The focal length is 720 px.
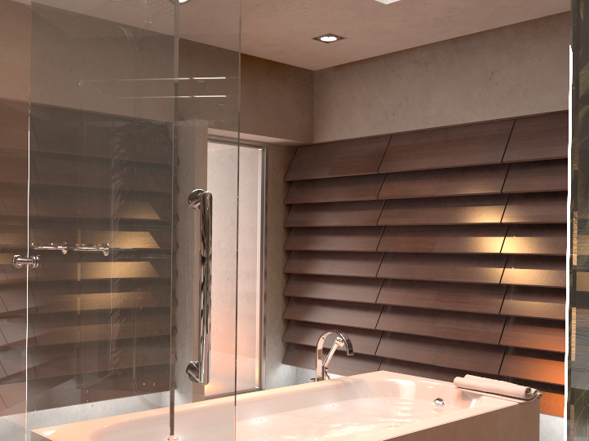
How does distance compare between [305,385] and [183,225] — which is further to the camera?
[305,385]

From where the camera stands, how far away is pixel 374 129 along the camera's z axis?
5423 millimetres

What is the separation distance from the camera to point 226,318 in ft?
5.12

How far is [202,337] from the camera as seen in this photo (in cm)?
146

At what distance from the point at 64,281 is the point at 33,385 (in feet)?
0.71

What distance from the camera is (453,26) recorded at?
174 inches

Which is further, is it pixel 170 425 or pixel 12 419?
pixel 170 425

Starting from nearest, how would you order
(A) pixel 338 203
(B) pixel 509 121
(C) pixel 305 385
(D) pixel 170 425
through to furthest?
(D) pixel 170 425, (C) pixel 305 385, (B) pixel 509 121, (A) pixel 338 203

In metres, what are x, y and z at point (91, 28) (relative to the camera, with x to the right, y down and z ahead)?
(-0.42, -0.40, 1.48)

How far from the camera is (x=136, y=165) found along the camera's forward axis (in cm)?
151

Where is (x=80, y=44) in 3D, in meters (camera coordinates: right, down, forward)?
(-0.44, -0.36, 1.48)

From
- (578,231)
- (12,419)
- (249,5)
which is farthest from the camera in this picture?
(249,5)

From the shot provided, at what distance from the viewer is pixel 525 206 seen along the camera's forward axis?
451 centimetres

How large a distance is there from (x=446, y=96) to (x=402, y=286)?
1.35 metres

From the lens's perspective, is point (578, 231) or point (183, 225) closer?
point (578, 231)

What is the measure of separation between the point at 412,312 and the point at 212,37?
3.83m

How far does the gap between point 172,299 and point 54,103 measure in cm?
47

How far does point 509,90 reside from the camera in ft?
15.3

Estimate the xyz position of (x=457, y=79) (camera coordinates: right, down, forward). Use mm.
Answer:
(1084, -940, 4928)

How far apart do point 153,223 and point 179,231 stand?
0.19 feet

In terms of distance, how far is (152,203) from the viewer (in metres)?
1.52

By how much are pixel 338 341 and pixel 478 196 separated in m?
1.70

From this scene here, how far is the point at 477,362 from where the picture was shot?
4.67m
